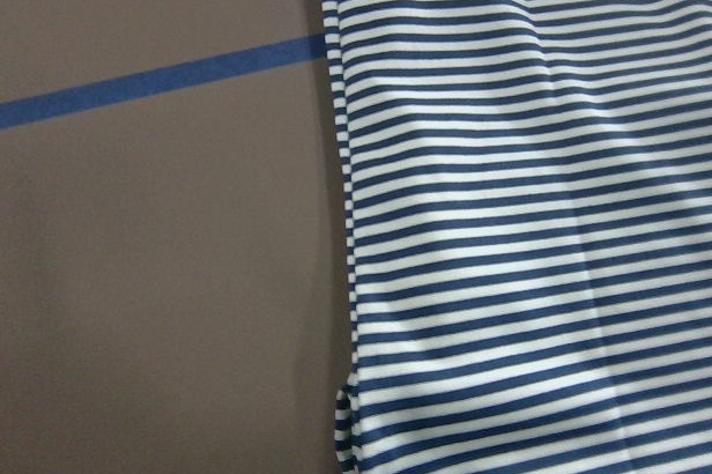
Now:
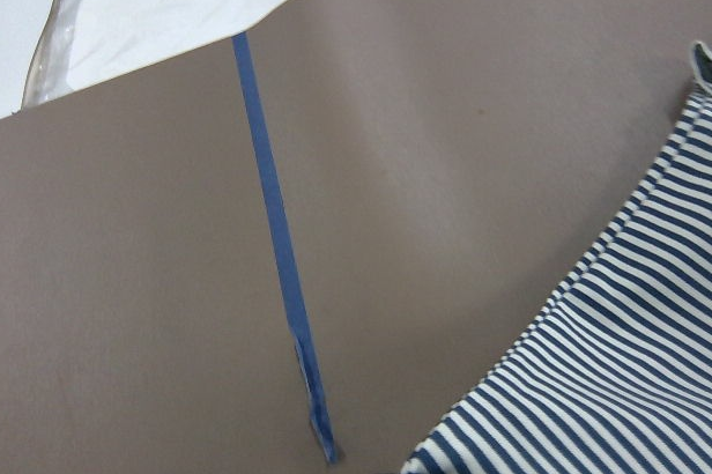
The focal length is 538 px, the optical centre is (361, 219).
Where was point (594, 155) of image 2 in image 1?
out of view
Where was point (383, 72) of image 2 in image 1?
out of view
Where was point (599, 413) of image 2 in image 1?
out of view
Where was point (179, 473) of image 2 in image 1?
out of view
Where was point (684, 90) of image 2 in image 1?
out of view
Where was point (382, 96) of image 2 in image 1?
out of view
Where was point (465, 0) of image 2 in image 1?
out of view
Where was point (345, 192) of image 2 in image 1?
out of view
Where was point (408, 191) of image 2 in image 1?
out of view
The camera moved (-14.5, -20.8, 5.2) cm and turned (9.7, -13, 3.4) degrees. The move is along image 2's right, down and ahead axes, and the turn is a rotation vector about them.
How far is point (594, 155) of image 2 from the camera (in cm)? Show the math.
Match in image 1: out of view, so can't triangulate
Depth ≈ 26.6 cm
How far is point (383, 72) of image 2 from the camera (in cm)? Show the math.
Match in image 1: out of view, so can't triangulate
Depth ≈ 31.3 cm
